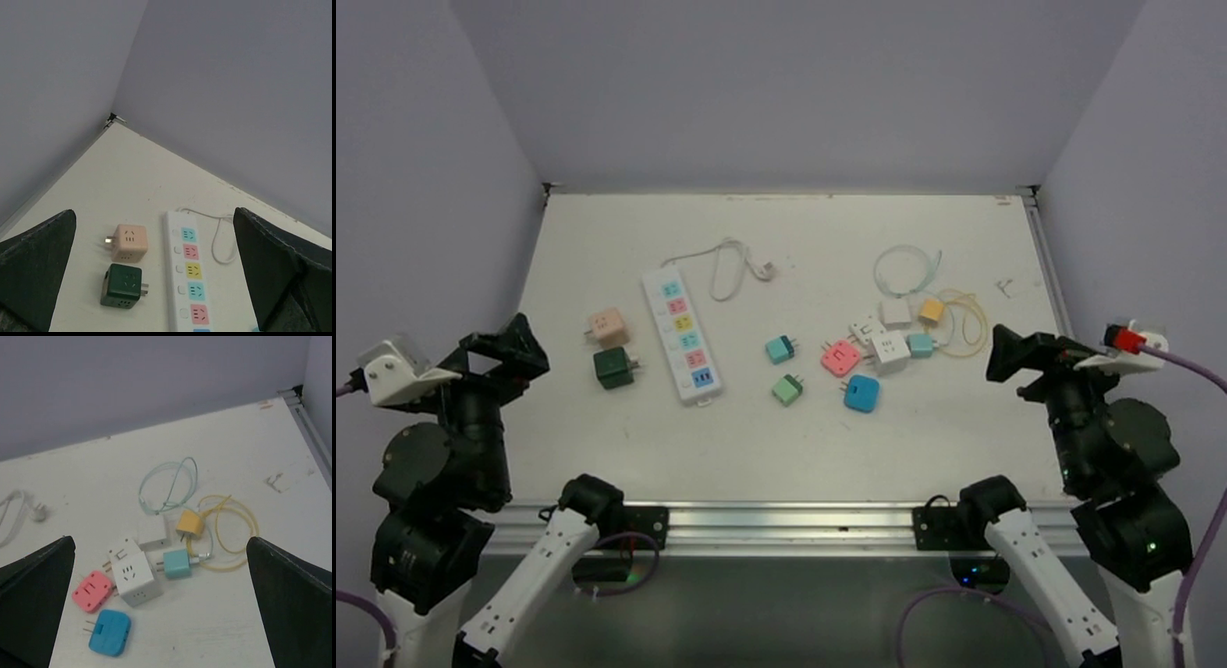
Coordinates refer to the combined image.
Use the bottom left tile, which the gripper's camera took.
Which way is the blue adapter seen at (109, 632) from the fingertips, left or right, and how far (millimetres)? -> 81 millimetres left
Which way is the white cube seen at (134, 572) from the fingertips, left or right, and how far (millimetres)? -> 43 millimetres left
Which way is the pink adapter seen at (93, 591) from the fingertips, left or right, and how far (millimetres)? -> 117 millimetres left
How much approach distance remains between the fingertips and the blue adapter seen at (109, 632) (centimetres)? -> 6.8 centimetres
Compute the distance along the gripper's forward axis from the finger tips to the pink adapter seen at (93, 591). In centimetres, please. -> 13.7 centimetres
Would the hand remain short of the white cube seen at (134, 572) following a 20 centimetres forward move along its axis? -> No
